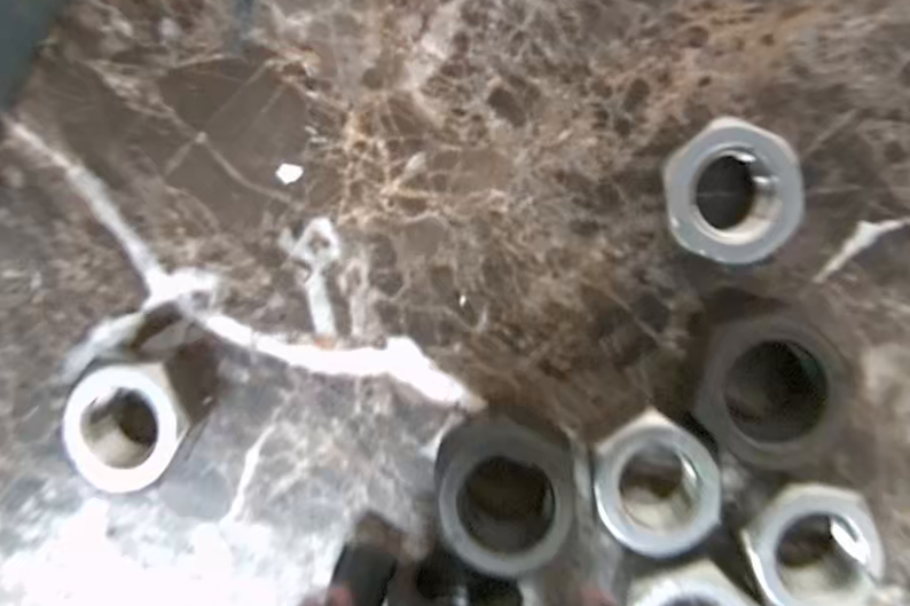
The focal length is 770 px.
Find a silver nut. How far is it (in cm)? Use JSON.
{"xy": [753, 167], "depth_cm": 13.0}
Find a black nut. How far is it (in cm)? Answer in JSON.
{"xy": [776, 387], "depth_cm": 13.0}
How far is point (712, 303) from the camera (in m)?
0.137
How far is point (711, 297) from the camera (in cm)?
13.7
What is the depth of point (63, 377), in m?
0.147
